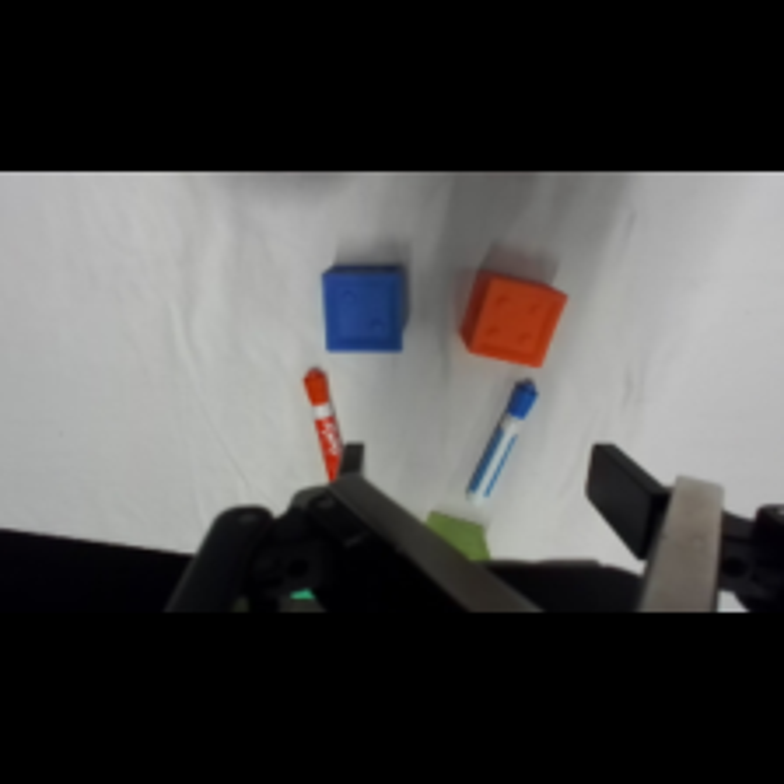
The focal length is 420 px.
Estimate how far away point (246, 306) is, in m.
0.341
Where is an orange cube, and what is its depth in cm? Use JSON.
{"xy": [512, 320], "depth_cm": 28.7}
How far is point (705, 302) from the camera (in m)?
0.340
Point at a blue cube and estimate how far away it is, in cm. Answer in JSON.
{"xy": [365, 309], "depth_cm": 28.8}
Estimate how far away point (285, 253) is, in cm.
32.6
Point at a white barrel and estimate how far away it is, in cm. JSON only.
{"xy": [502, 442], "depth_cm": 37.5}
